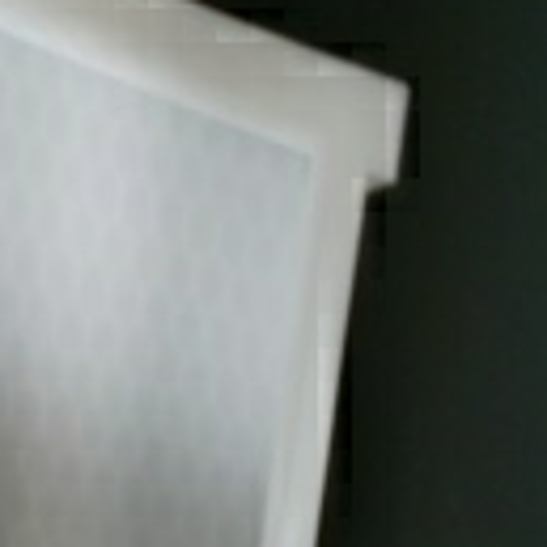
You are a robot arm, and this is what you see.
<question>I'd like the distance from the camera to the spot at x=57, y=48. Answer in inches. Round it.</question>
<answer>Around 5 inches.</answer>
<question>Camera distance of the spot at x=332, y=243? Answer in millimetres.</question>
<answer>98 millimetres or so.</answer>
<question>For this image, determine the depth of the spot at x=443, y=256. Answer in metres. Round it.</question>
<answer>It's roughly 0.14 metres from the lens.</answer>
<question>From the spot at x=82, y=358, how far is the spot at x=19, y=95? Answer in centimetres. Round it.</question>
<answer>Somewhere around 3 centimetres.</answer>
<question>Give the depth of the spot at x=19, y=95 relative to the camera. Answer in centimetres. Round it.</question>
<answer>Depth: 14 centimetres.</answer>
